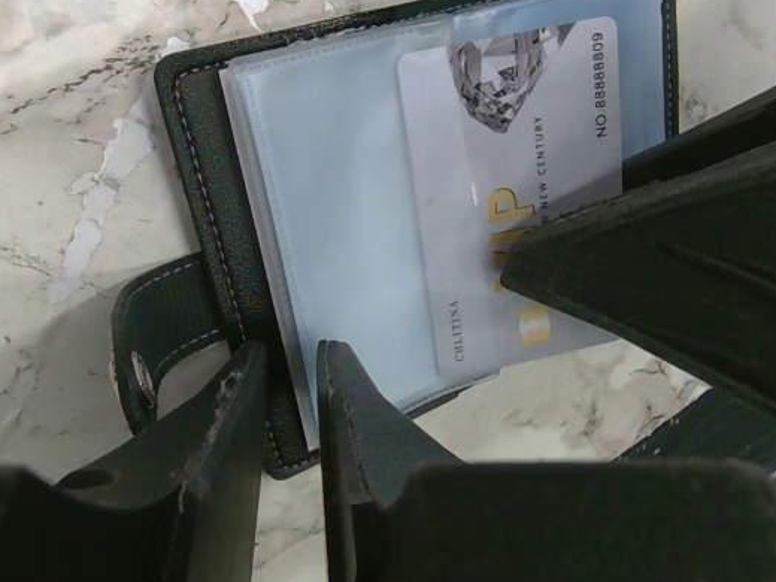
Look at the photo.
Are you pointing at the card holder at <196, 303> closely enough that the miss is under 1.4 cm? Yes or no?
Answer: no
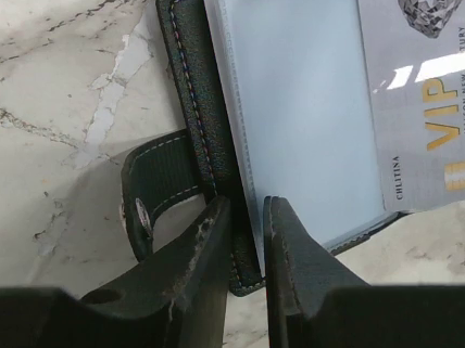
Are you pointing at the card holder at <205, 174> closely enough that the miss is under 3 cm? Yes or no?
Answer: yes
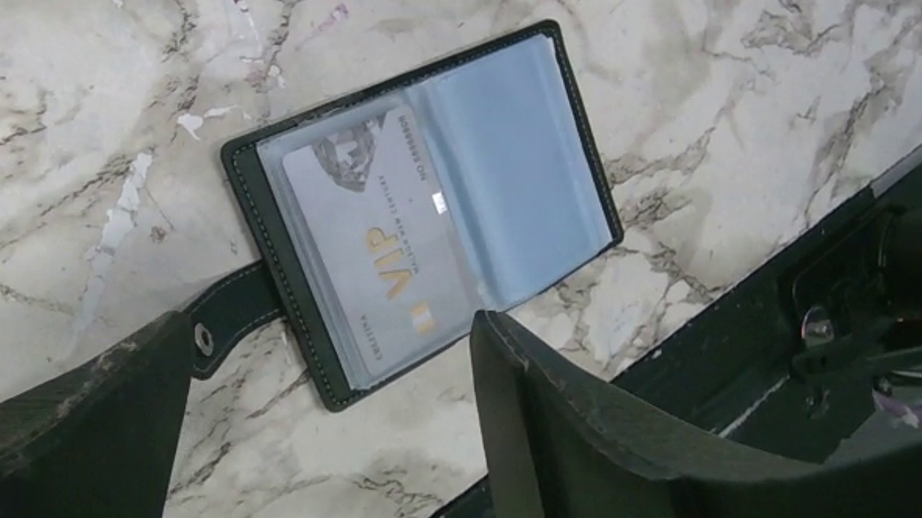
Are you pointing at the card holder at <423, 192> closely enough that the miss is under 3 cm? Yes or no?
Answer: no
